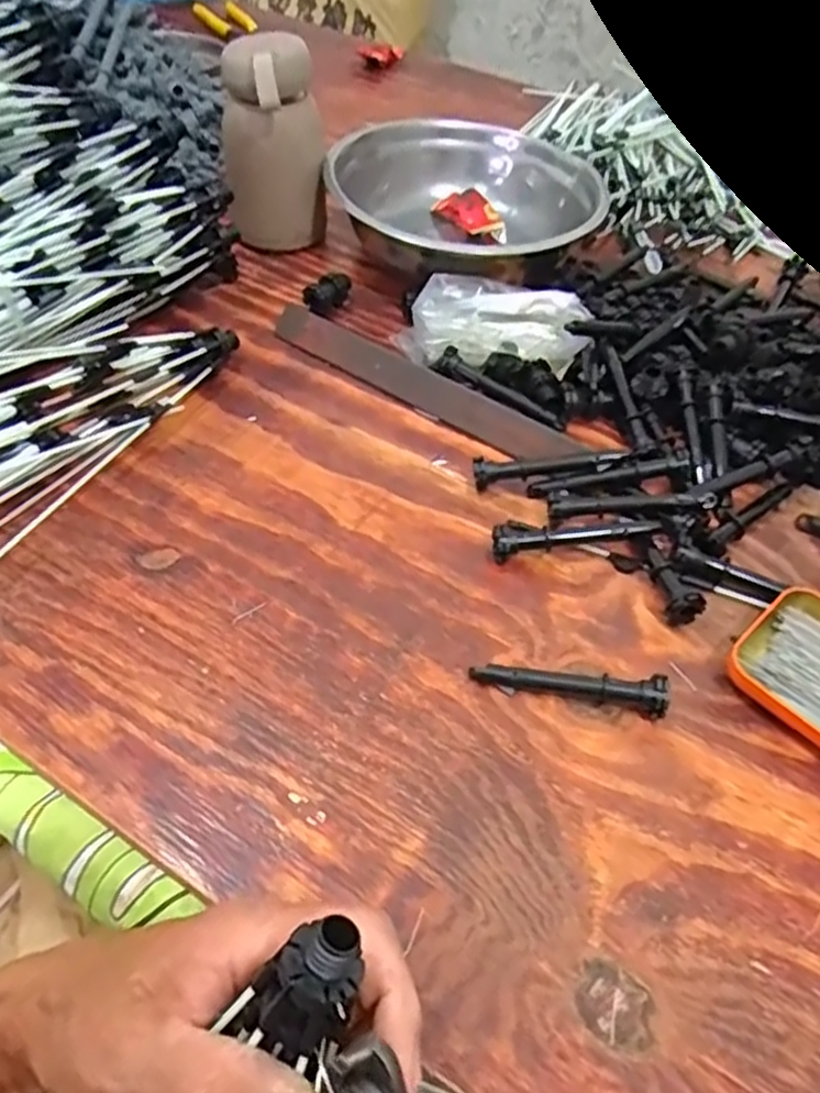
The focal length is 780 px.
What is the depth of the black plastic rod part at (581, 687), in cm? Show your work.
Opposite edges: (471, 680), (669, 692)
True size ≈ 9.8 cm
Size in pixels = √((669 − 471)² + (692 − 680)²) = 198 px
Distance = focal length × true size ÷ size in pixels = 780 × 9.8 ÷ 198 = 38.6 cm
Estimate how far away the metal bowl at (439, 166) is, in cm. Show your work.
Opposite edges: (325, 184), (610, 208)
True size ≈ 23.7 cm
Size in pixels = √((610 − 325)² + (208 − 184)²) = 286 px
Distance = focal length × true size ÷ size in pixels = 780 × 23.7 ÷ 286 = 64.6 cm
